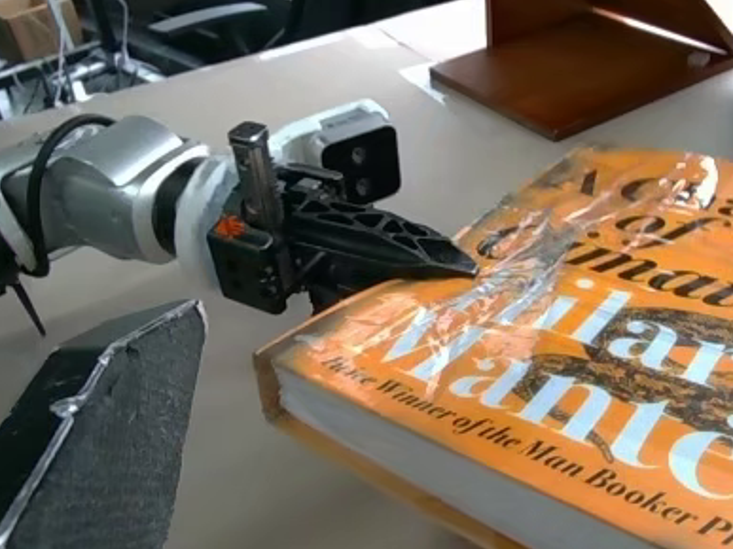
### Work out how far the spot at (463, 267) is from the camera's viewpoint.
0.245m

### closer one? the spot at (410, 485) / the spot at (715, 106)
the spot at (410, 485)

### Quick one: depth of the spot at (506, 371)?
0.204m

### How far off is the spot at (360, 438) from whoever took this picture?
0.208m

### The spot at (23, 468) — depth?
0.063m

